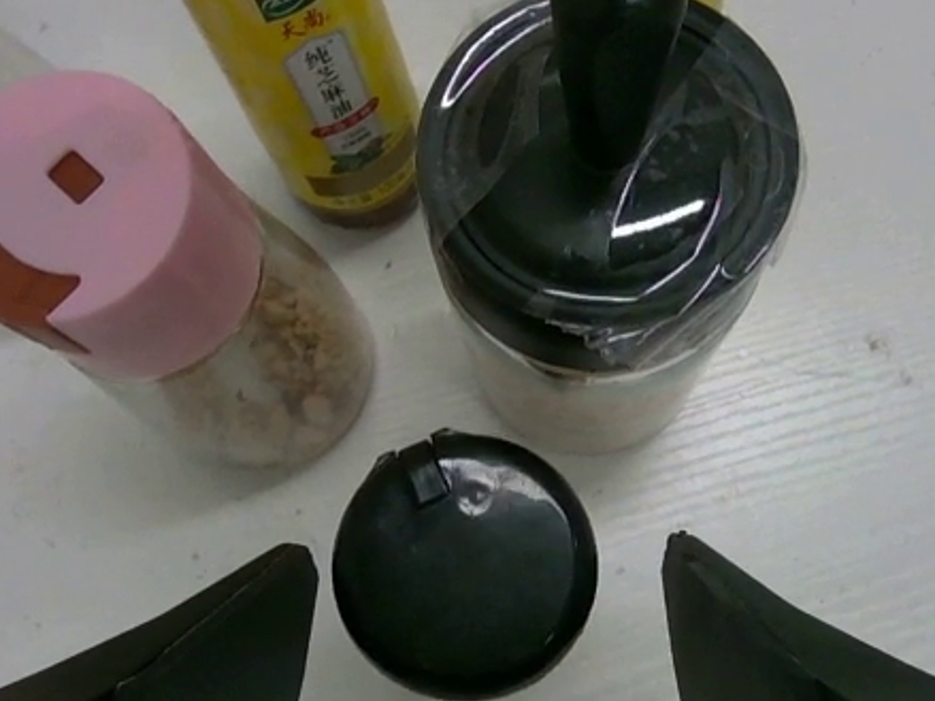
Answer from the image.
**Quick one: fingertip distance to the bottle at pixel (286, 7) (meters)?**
0.112 meters

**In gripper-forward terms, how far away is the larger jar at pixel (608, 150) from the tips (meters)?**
0.033 meters

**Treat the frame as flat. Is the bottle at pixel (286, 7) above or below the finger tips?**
Above

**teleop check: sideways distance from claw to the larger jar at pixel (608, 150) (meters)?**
Right 0.019 meters

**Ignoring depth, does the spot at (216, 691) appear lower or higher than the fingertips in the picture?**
Lower

